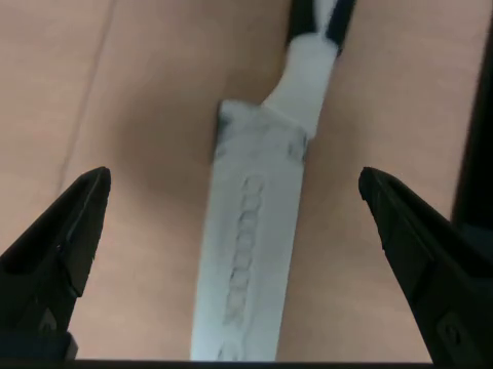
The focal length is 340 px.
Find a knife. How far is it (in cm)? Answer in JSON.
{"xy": [244, 267], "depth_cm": 17.9}
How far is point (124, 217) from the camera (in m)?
0.195
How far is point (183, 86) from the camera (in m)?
0.205
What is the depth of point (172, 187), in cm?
19.7
